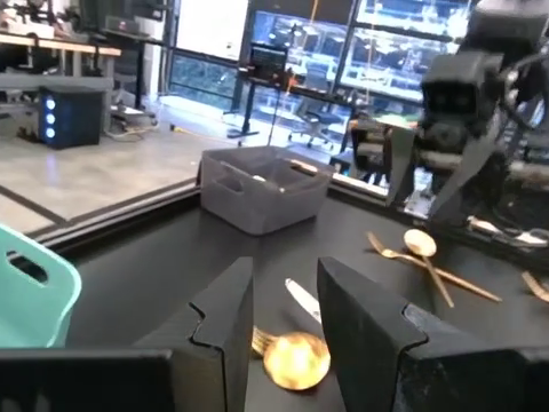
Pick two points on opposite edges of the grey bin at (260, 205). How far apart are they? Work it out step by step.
Physical size ≈ 20.1 cm
Opposite edges: (201, 191), (326, 191)
Size in pixels = 326 − 201 = 125 px
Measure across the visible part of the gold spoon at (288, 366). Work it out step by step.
Physical size ≈ 4.7 cm
Opposite edges: (287, 388), (292, 333)
Size in pixels = √((292 − 287)² + (388 − 333)²) = 55 px
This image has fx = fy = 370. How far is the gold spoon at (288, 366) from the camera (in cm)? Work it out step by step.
Depth = focal length × physical size / size in pixels = 370 × 4.7 / 55 = 31.6 cm
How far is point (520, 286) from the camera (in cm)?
52.0
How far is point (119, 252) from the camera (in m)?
0.411
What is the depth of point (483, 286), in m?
0.499
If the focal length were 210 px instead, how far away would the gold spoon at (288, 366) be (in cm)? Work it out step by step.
Depth = focal length × physical size / size in pixels = 210 × 4.7 / 55 = 17.9 cm
